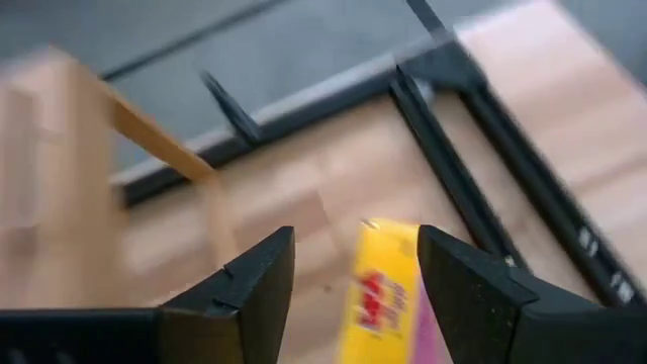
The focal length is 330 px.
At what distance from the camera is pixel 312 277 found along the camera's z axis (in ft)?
0.893

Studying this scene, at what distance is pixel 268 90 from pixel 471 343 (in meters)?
1.331

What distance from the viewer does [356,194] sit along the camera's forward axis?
11.44 inches

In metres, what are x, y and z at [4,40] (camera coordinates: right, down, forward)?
(-1.787, -0.779, 1.795)

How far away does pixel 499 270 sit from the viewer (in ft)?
0.239

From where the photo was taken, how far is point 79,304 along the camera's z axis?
12.2 centimetres

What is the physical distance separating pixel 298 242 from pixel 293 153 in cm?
8.7

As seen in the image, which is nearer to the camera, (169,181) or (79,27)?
(169,181)

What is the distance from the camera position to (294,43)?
1.366 m

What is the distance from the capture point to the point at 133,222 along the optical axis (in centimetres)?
32.7

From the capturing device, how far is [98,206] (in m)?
0.148

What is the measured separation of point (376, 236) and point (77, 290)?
0.402 ft

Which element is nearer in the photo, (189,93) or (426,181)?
(426,181)

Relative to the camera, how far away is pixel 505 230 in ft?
0.791

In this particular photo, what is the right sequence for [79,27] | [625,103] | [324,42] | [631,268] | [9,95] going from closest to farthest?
[9,95]
[631,268]
[625,103]
[324,42]
[79,27]

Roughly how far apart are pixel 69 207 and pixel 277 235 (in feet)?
0.337

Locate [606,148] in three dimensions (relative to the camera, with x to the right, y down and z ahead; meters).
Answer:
(0.224, -0.028, 0.262)

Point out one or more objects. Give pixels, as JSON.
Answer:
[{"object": "yellow cereal box", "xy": [383, 293]}]
